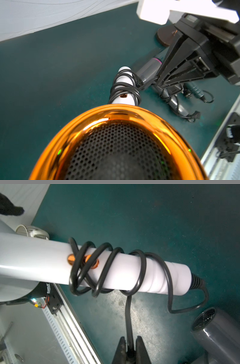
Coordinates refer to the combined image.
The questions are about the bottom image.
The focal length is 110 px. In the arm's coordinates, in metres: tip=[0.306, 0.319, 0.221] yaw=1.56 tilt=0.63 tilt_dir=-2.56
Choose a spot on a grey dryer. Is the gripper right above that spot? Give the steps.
Grey dryer: at (234, 337)
Going straight down, the gripper lands at: (160, 305)
Error right in the image ~ 0.126 m
Error up in the image ~ -0.035 m
Image right, in the arm's axes = (cos(yaw), sin(yaw)) = (cos(1.56), sin(1.56)) = (0.011, 1.000)
Image up, in the arm's axes = (-sin(yaw), cos(yaw)) = (-1.000, 0.011)
Move = error right * image right + error up * image up = 0.126 * (0.011, 1.000) + (-0.035) * (-1.000, 0.011) = (0.036, 0.126) m
Target = tip + move = (0.306, 0.319) + (0.036, 0.126) = (0.342, 0.445) m
Length of the move = sqrt(0.036**2 + 0.126**2) = 0.131 m
Lined up (within 0.02 m)? 0.131 >= 0.02, so no
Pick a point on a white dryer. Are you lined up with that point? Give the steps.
White dryer: at (121, 269)
Going straight down, the gripper lands at: (160, 305)
Error right in the image ~ -0.007 m
Error up in the image ~ 0.059 m
Image right, in the arm's axes = (cos(yaw), sin(yaw)) = (cos(1.56), sin(1.56)) = (0.011, 1.000)
Image up, in the arm's axes = (-sin(yaw), cos(yaw)) = (-1.000, 0.011)
Move = error right * image right + error up * image up = -0.007 * (0.011, 1.000) + 0.059 * (-1.000, 0.011) = (-0.059, -0.006) m
Target = tip + move = (0.306, 0.319) + (-0.059, -0.006) = (0.247, 0.313) m
Length of the move = sqrt((-0.059)**2 + (-0.006)**2) = 0.059 m
Lined up (within 0.02 m)? 0.059 >= 0.02, so no
